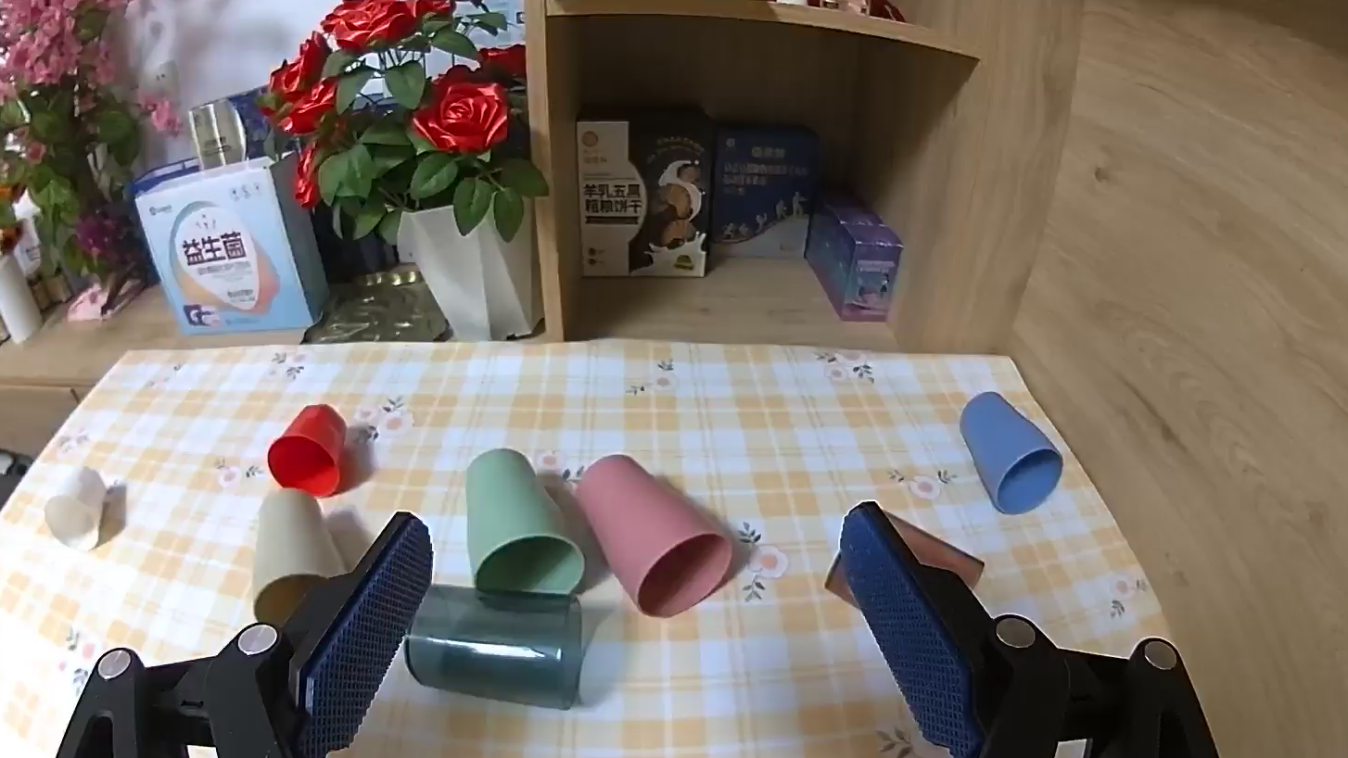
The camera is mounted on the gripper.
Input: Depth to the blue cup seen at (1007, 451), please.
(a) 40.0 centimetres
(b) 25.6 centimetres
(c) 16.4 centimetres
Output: a
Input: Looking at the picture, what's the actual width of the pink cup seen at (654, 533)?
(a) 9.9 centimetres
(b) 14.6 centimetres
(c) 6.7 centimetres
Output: c
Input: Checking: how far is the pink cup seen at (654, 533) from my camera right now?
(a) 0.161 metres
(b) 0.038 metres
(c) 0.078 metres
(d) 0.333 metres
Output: d
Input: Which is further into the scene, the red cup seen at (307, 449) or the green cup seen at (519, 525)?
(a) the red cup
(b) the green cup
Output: a
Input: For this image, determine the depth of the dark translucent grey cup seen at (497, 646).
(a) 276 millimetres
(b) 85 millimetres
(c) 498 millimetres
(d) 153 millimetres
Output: a
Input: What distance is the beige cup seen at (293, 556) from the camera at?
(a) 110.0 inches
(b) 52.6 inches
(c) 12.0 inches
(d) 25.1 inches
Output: c
